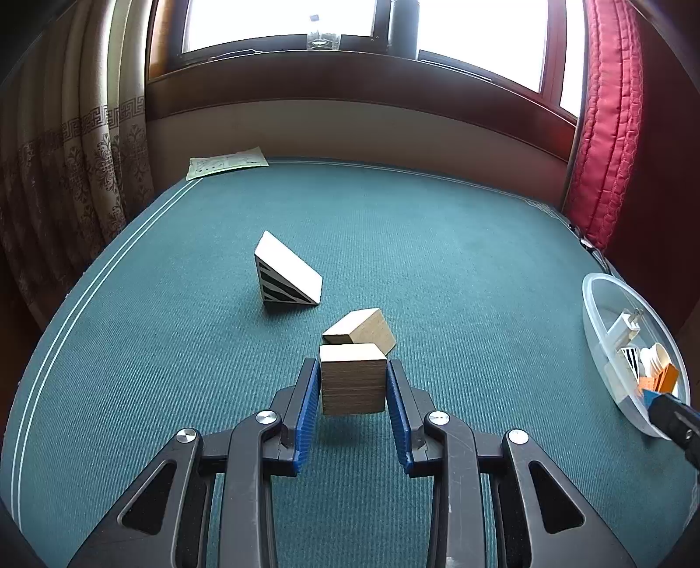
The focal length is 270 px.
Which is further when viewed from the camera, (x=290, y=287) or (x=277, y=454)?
(x=290, y=287)

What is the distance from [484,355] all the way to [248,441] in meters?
0.162

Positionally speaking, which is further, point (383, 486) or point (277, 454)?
point (383, 486)

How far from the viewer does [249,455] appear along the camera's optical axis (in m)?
0.061

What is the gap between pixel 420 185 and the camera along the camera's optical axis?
40.0 centimetres

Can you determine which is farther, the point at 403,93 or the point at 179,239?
the point at 403,93

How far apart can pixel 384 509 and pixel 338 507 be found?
22 millimetres

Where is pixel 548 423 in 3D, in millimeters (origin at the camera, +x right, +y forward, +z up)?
(133, 129, -85)

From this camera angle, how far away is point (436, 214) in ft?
1.065

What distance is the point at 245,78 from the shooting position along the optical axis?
0.381 m

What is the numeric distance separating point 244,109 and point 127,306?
18.64 inches

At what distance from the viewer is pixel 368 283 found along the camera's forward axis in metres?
0.213

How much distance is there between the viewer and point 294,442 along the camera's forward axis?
7.1 cm

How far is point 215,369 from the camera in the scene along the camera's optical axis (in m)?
0.142

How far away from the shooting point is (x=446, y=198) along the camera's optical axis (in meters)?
0.376

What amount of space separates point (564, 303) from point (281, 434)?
29.7cm

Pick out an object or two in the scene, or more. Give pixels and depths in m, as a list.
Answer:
- plain wooden block (352,378): 0.115 m

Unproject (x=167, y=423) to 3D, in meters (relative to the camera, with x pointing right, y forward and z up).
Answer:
(-0.100, 0.111, -0.070)
